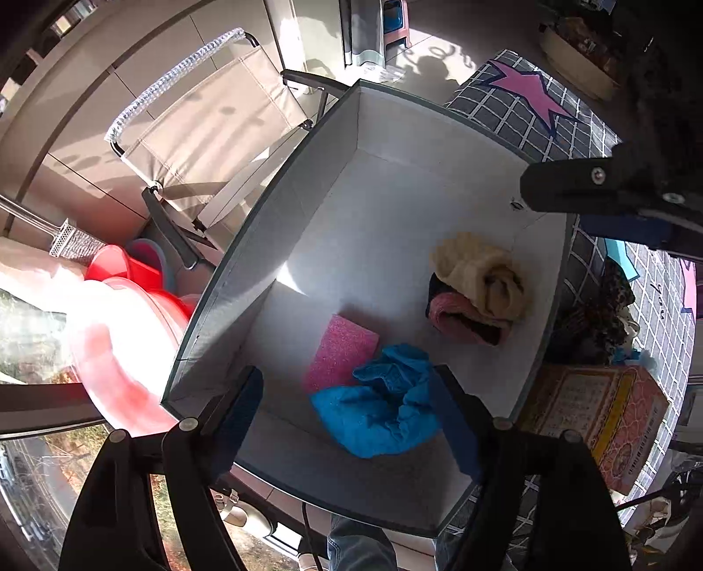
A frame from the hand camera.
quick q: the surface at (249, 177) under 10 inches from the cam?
No
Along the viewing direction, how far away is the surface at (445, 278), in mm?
202
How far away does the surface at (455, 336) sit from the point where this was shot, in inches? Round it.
7
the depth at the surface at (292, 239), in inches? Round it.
9
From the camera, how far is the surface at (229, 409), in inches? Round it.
3
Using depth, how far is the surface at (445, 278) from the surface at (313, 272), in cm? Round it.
12
